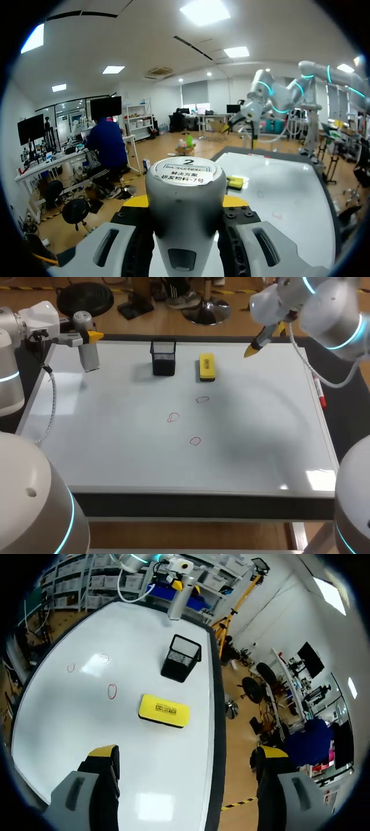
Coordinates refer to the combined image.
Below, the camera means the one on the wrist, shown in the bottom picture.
(1) Depth to the eraser at pixel (164, 711), please. Use centimetres. Answer in a sentence.
Solution: The distance from the camera to the eraser at pixel (164, 711) is 25.2 cm.
(2) closest to cam between pixel (168, 686) and the basket at pixel (181, 658)? Answer in a sentence.
Solution: From the camera's viewpoint, the closer of pixel (168, 686) and the basket at pixel (181, 658) is the basket at pixel (181, 658).
(3) From where this photo was taken, how far away is pixel (287, 734) in centimetres? Answer in a sentence.
Solution: Pixel (287, 734) sits 102.9 cm from the camera.
